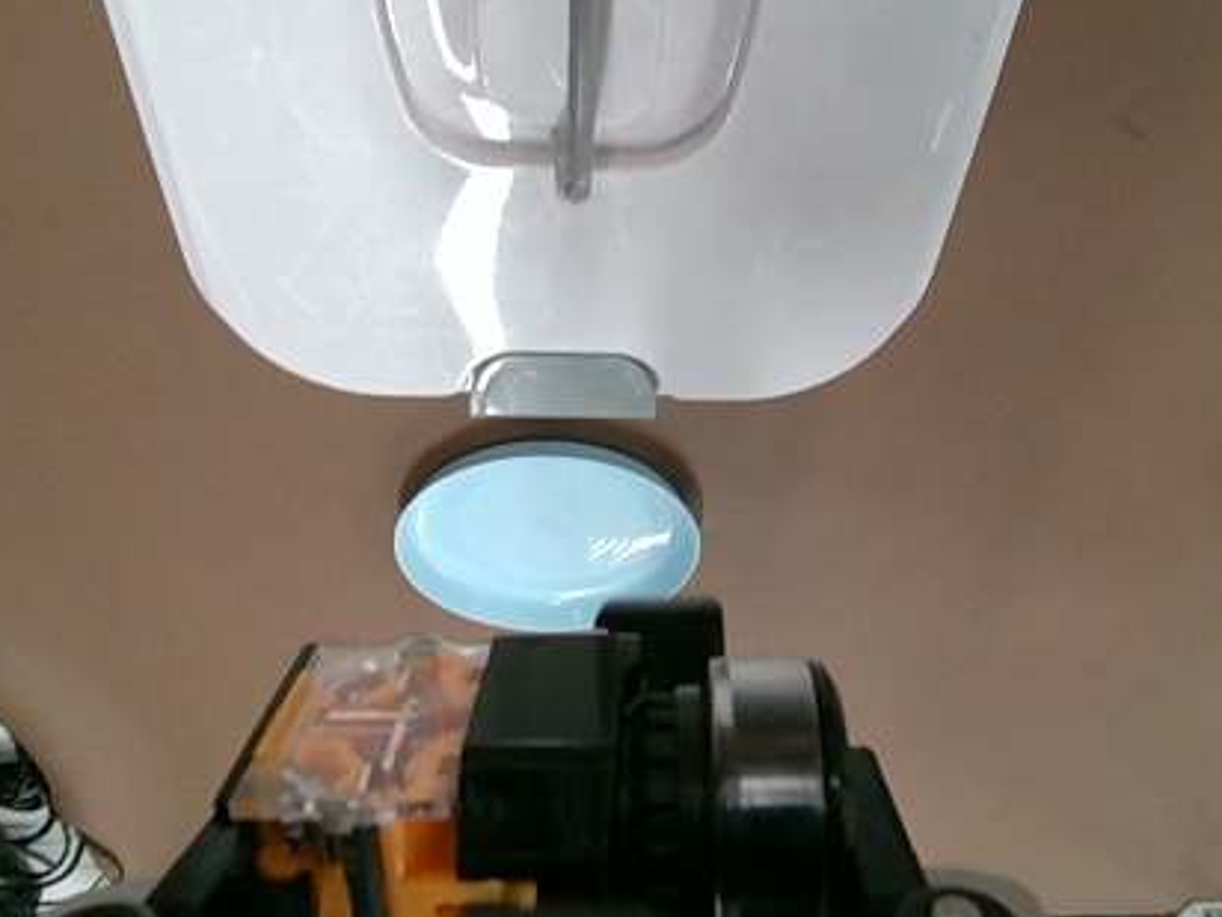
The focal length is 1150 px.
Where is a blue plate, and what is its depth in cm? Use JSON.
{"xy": [535, 532], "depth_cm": 70.6}
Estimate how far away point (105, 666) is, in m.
0.818
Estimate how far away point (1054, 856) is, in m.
1.143
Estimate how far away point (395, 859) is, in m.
0.114
